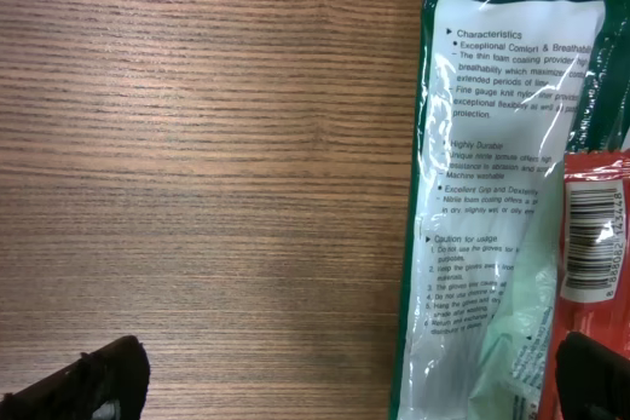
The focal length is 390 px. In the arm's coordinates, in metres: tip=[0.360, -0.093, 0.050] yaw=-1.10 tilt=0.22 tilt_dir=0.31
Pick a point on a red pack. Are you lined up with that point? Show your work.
Red pack: pixel (613, 207)
Where the gripper would land: (346, 268)
Gap right in the image ≈ 0.066 m
Gap up in the image ≈ 0.036 m
Image right, in the arm's axes = (cos(yaw), sin(yaw)) = (cos(-1.10), sin(-1.10)) = (0.454, -0.891)
Image up, in the arm's axes = (-sin(yaw), cos(yaw)) = (0.891, 0.454)
Move = gap right × image right + gap up × image up = 0.066 × (0.454, -0.891) + 0.036 × (0.891, 0.454) = (0.062, -0.042) m
Goal = tip + move = (0.360, -0.093) + (0.062, -0.042) = (0.422, -0.135) m
Length of the move = √(0.062² + (-0.042)²) = 0.075 m
Lined up (within 0.02 m)? 0.075 ≥ 0.02, so no
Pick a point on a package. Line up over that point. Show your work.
Package: pixel (503, 67)
Where the gripper would land: (346, 268)
Gap right in the image ≈ 0.049 m
Gap up in the image ≈ 0.074 m
Image right, in the arm's axes = (cos(yaw), sin(yaw)) = (cos(-1.10), sin(-1.10)) = (0.454, -0.891)
Image up, in the arm's axes = (-sin(yaw), cos(yaw)) = (0.891, 0.454)
Move = gap right × image right + gap up × image up = 0.049 × (0.454, -0.891) + 0.074 × (0.891, 0.454) = (0.088, -0.010) m
Goal = tip + move = (0.360, -0.093) + (0.088, -0.010) = (0.448, -0.103) m
Length of the move = √(0.088² + (-0.010)²) = 0.089 m
Lined up before the move (within 0.02 m)? 0.089 ≥ 0.02, so no
